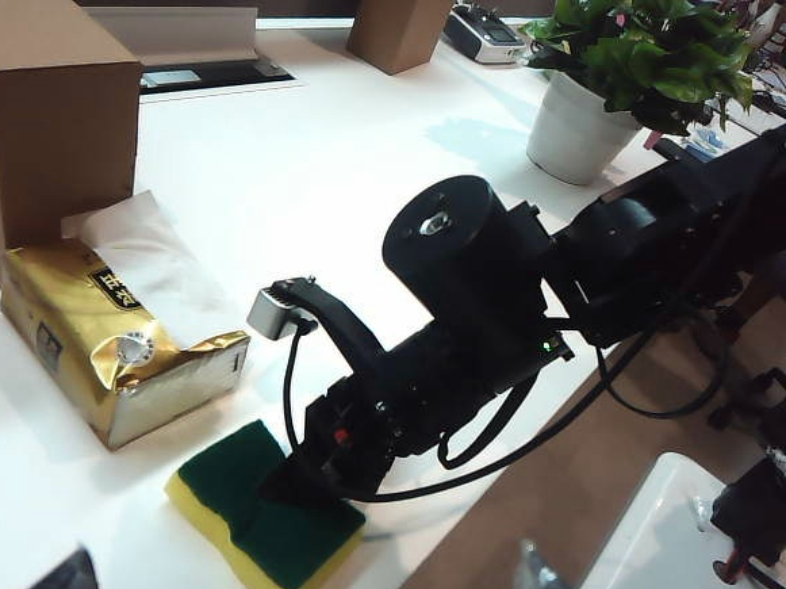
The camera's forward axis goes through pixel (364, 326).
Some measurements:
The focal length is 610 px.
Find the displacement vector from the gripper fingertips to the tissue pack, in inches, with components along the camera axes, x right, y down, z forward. (-5.7, -1.0, 10.6)
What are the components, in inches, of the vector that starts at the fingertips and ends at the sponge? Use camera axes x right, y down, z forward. (-1.4, 3.4, 9.7)
